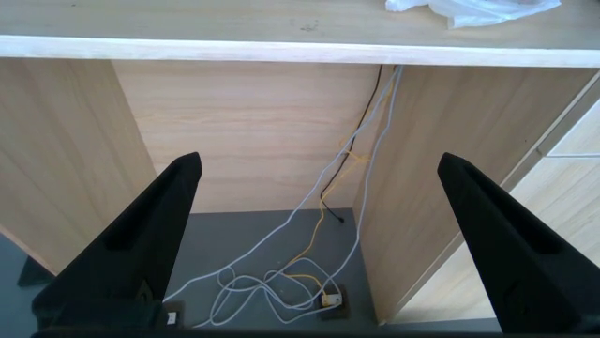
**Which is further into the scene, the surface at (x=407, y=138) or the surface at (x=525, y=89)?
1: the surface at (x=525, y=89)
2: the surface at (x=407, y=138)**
2

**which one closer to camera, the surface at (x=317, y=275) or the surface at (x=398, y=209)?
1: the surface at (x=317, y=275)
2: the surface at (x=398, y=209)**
2

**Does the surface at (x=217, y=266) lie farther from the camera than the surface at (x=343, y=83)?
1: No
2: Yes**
2

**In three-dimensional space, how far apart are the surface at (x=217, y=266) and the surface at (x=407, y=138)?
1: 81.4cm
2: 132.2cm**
1

